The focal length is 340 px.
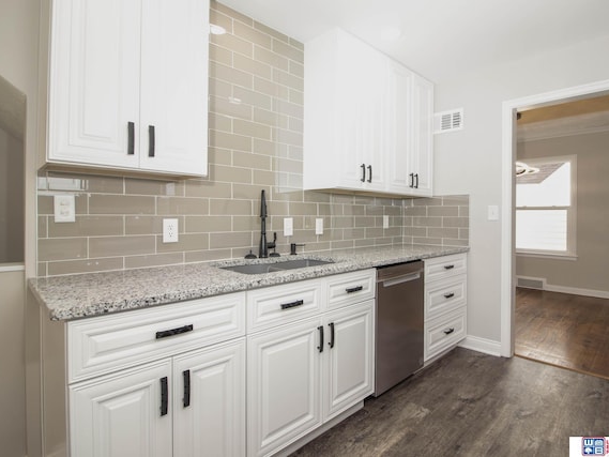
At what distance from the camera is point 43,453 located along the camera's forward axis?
1.47 metres

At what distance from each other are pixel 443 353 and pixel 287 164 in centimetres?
201

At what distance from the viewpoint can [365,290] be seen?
200 cm

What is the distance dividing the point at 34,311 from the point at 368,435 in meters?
1.73

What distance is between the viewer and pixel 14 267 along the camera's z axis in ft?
4.80

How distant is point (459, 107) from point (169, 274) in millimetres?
2870

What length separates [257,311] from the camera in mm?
1480

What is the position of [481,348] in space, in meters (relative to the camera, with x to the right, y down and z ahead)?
(1.55, 1.05, 2.99)

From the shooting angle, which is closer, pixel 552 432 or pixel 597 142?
pixel 552 432

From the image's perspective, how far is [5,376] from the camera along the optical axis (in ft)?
4.90

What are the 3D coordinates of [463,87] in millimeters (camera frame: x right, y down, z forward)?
(1438, -1274, 3077)

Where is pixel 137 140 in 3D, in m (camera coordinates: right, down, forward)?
(-0.71, -0.37, 1.45)

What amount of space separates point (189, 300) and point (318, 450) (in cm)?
108

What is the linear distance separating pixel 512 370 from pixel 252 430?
2.15 m

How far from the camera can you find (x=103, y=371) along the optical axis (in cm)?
107

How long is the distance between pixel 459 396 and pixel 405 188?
1.58m

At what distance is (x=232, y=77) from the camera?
208 centimetres

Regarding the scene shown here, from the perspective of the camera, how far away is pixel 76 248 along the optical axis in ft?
5.06

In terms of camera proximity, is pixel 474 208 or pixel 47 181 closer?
pixel 47 181

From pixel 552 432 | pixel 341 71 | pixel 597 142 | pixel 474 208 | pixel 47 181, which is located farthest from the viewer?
pixel 597 142

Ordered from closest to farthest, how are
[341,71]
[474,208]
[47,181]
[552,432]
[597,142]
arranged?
[47,181]
[552,432]
[341,71]
[474,208]
[597,142]

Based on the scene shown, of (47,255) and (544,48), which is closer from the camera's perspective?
(47,255)

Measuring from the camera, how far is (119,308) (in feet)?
3.53
